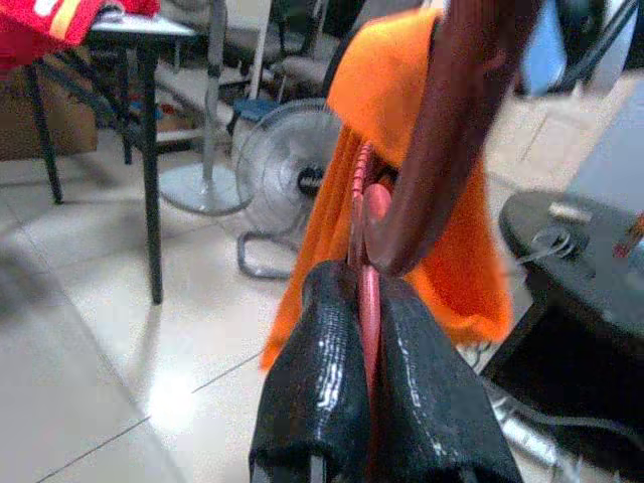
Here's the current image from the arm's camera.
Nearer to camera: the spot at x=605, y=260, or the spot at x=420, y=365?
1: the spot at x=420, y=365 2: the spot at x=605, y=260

1

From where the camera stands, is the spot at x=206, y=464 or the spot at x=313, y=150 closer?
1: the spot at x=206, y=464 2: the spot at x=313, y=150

1

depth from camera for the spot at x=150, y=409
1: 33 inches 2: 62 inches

1

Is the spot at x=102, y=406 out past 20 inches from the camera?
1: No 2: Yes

2

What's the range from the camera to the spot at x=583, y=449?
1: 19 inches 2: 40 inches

2

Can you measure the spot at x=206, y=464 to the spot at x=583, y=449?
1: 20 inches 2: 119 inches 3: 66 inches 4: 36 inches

4

